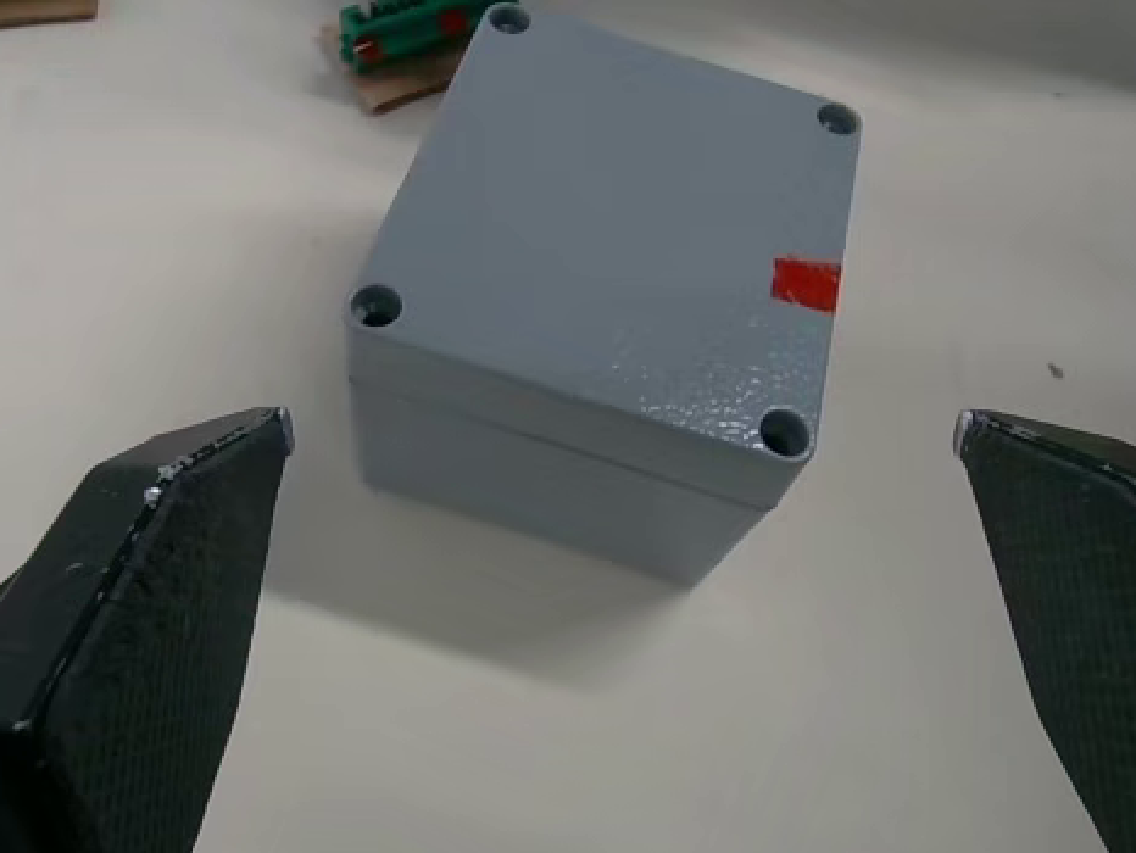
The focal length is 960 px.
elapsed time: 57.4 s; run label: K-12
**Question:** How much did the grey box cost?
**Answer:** Can't tell from the photo.

**Question:** need width of the grey box located at (527, 486)
**Answer:** 72 mm.

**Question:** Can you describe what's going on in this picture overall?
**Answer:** A grey box with a hole at each corner of its top sits on a pale surface, with a small red patch near one edge of the top. Two dark gripper fingers reach in from the left and right sides. Behind the box, a green object with red patches rests near a flat brown piece.

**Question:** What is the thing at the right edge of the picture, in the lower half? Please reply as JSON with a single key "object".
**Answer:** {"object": "dark gripper finger"}

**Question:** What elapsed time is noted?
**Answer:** 57.4 s

**Question:** With the gripper opened to 95 mm, will the flat grey lid located at (593, 220) fit between the fingers?
**Answer:** Yes.

